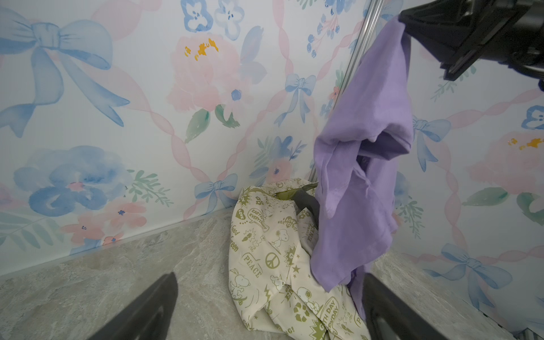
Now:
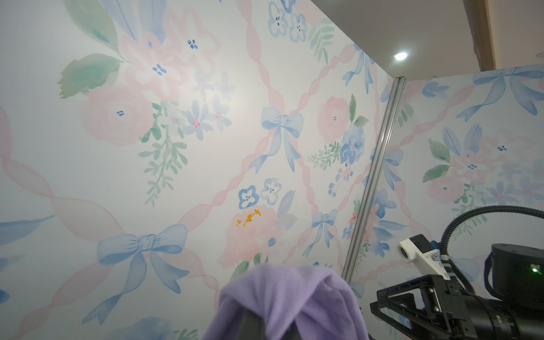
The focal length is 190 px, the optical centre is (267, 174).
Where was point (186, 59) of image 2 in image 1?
out of view
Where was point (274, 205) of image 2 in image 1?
[235, 42]
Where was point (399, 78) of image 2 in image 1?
out of view
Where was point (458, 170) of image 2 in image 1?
hidden
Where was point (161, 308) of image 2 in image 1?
[102, 139]
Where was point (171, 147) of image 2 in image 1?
out of view
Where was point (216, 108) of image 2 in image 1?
out of view
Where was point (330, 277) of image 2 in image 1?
moved
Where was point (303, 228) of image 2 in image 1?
[275, 88]
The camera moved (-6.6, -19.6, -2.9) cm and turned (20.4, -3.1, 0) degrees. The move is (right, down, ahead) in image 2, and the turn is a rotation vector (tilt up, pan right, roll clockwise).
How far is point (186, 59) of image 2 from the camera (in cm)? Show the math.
Match in image 1: out of view, so can't triangulate
Estimated depth ~ 33.9 cm
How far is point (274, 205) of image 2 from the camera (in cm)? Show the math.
Match in image 1: (235, 42)
Lens distortion: small, but non-square pixels can throw off triangulation
Estimated depth ~ 54.2 cm
